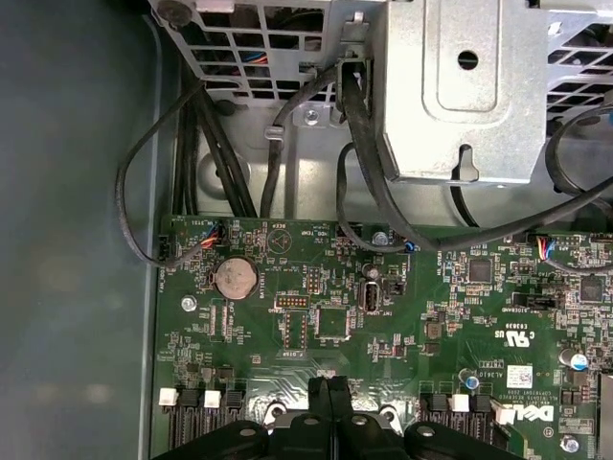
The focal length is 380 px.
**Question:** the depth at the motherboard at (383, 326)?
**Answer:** About 19.1 centimeters.

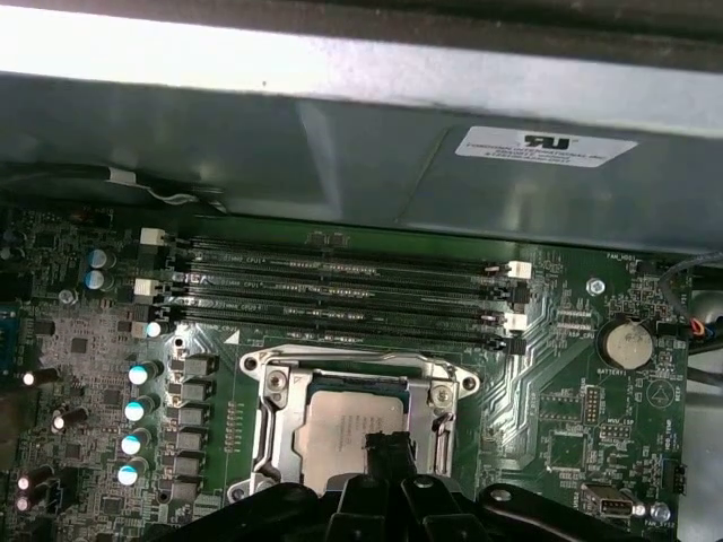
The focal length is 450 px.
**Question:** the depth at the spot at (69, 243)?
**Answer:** About 19.4 centimeters.

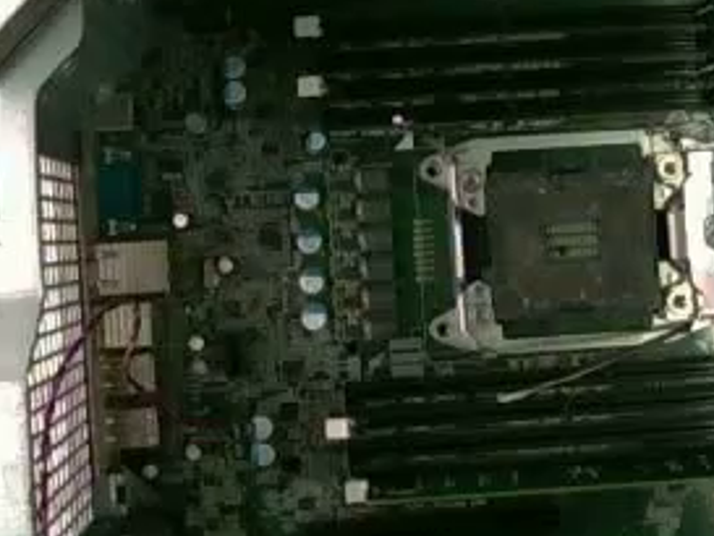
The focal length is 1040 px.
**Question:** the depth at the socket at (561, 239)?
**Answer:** About 36.3 centimeters.

